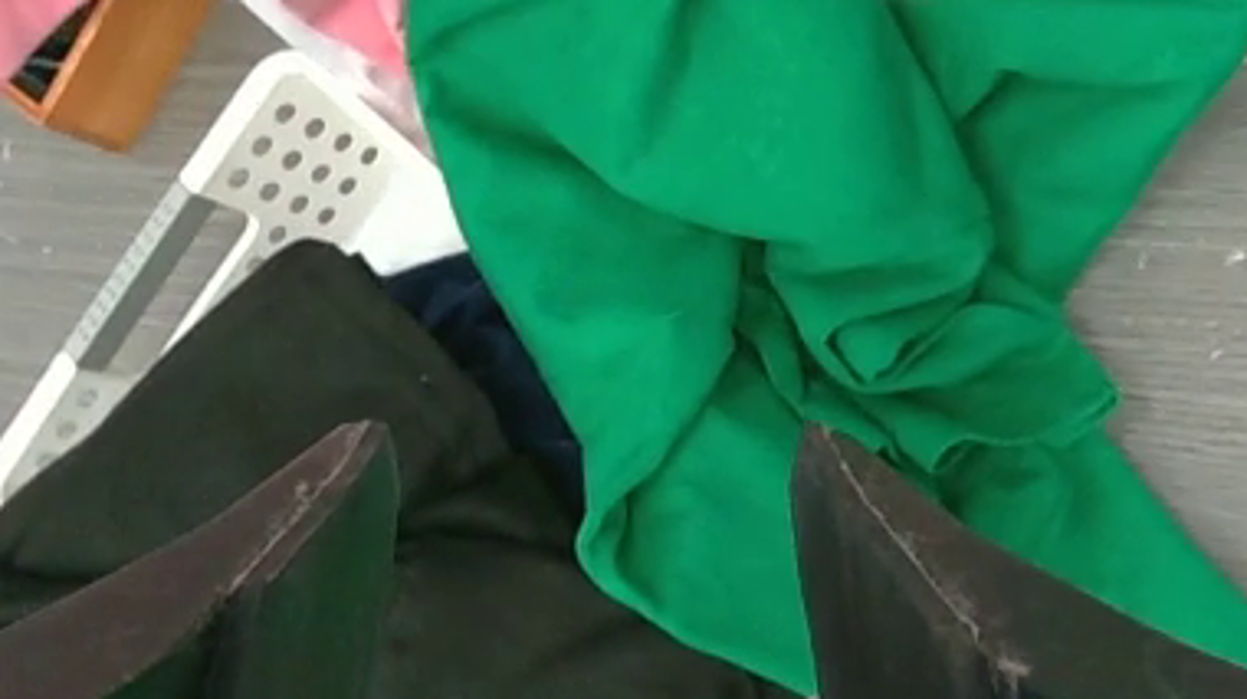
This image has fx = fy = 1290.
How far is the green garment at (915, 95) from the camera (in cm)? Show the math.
True size ≈ 22.4 cm
Opposite edges: (421, 95), (1215, 95)
Apparent size = 1215 - 421 = 794 px
Distance = focal length * true size / apparent size = 1290 * 22.4 / 794 = 36.4 cm
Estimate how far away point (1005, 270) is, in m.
0.366
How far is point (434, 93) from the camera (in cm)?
39.3
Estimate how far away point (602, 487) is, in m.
0.343
